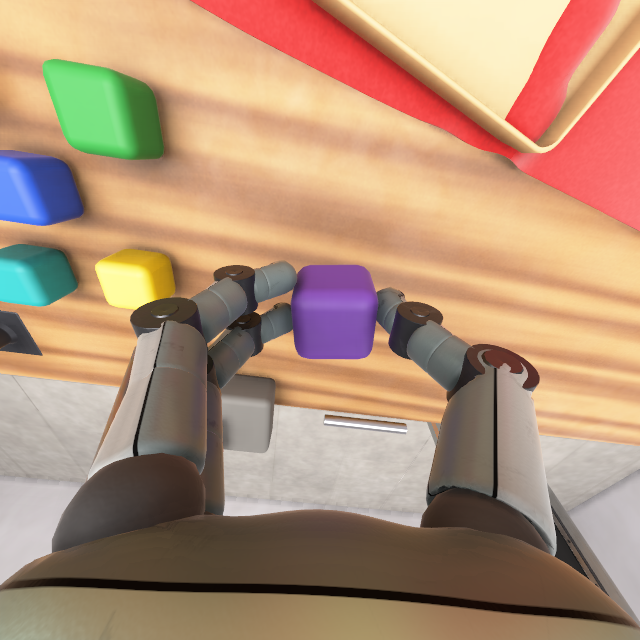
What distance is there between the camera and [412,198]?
19.2 centimetres

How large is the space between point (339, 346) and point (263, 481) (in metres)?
2.365

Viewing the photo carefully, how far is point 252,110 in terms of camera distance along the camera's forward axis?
165mm

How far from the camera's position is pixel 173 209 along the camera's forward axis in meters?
0.200

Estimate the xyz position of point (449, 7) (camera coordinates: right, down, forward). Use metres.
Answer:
(0.070, -0.169, 0.136)

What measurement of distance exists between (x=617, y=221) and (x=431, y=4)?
0.205 meters

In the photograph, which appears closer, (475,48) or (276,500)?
(475,48)

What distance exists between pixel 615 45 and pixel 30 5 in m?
0.325

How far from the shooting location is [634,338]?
25.8 cm

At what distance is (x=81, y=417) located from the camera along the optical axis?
1624 millimetres

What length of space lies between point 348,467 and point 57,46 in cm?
218.7

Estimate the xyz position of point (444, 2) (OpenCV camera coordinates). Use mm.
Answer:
(67, -170, 135)

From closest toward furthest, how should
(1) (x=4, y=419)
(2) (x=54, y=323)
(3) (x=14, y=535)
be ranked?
(2) (x=54, y=323) < (1) (x=4, y=419) < (3) (x=14, y=535)

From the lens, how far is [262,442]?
308mm

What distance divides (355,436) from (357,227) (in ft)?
5.593

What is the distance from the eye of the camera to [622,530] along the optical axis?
1854mm

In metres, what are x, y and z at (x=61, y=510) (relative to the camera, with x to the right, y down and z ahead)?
(-2.009, 1.481, 1.963)

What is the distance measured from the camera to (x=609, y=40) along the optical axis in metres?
0.141

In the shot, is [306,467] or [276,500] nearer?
[306,467]

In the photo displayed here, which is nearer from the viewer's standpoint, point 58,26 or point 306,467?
point 58,26

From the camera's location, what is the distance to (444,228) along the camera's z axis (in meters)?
0.203

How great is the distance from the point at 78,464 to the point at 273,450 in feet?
5.147

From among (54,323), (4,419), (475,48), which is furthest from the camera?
(4,419)
